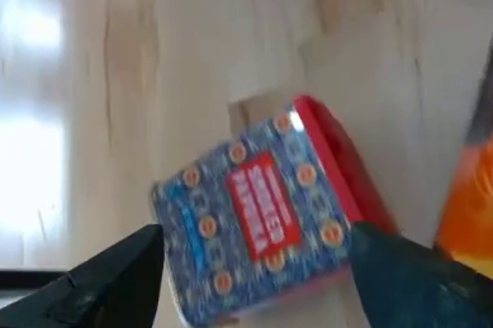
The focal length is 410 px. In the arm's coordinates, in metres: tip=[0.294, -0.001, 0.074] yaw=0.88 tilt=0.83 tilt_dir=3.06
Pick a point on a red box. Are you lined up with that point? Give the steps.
Red box: pixel (256, 210)
Going straight down, the gripper lands at: (305, 250)
Error right in the image ≈ -0.017 m
Error up in the image ≈ 0.014 m
Image right, in the arm's axes = (cos(yaw), sin(yaw)) = (cos(0.88), sin(0.88)) = (0.637, 0.771)
Image up, in the arm's axes = (-sin(yaw), cos(yaw)) = (-0.771, 0.637)
Move = error right · image right + error up · image up = -0.017 · (0.637, 0.771) + 0.014 · (-0.771, 0.637) = (-0.022, -0.004) m
Goal = tip + move = (0.294, -0.001) + (-0.022, -0.004) = (0.272, -0.005) m
Length of the move = √((-0.022)² + (-0.004)²) = 0.022 m
Lined up (within 0.02 m)? 0.022 ≥ 0.02, so no
